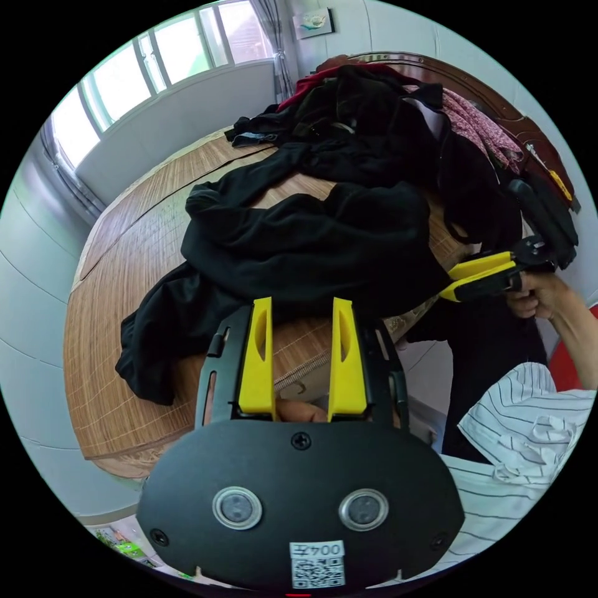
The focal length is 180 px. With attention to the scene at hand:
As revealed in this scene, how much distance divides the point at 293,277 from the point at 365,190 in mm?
195

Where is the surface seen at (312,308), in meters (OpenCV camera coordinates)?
(0.015, 0.007, 0.290)

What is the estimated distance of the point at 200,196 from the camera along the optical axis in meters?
0.336

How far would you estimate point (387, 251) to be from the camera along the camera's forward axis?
0.242 m

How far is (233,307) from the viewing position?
30.4 cm

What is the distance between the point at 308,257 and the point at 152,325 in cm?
29.7

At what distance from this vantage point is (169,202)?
542 millimetres

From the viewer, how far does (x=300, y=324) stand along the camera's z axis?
304mm

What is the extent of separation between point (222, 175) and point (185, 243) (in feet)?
1.418

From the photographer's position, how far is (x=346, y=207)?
0.847ft

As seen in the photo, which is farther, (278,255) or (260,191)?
(260,191)

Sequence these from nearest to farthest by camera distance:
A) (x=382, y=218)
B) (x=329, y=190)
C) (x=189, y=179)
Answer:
(x=382, y=218) < (x=329, y=190) < (x=189, y=179)

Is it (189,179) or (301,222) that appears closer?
(301,222)

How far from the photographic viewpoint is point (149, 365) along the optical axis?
0.219m

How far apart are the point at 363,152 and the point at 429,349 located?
100.0 centimetres

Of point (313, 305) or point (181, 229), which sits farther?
point (181, 229)

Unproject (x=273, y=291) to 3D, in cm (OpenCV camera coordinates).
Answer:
(-5.0, -2.1, 29.9)

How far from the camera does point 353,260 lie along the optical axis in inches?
10.23

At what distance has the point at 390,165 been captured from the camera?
0.378m

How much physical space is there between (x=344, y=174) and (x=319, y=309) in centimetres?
45.2

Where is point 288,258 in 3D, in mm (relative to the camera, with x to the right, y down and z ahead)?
(-26, -79, 296)

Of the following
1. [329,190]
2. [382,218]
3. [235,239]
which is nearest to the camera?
[382,218]

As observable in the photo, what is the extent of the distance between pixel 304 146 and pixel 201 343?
736 mm
